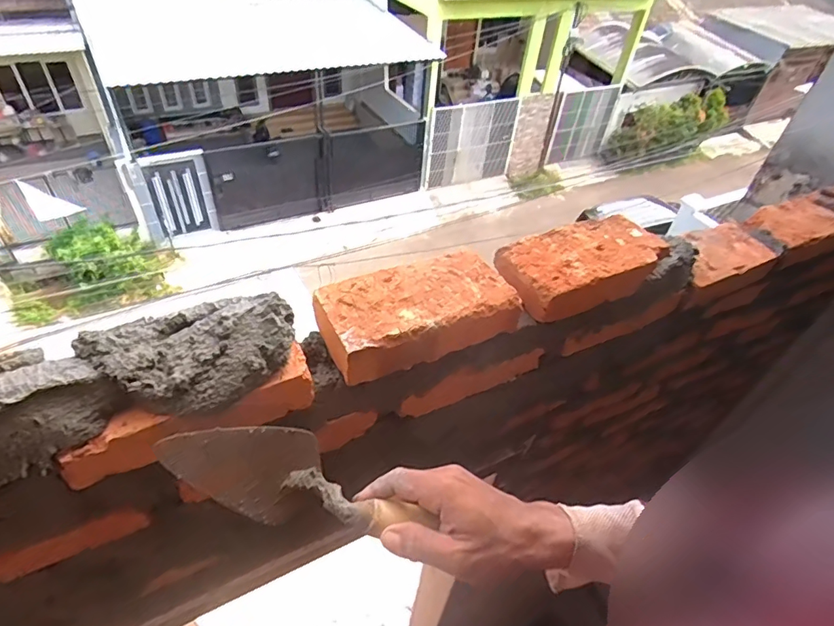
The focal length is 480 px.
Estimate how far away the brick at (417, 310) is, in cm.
49.4
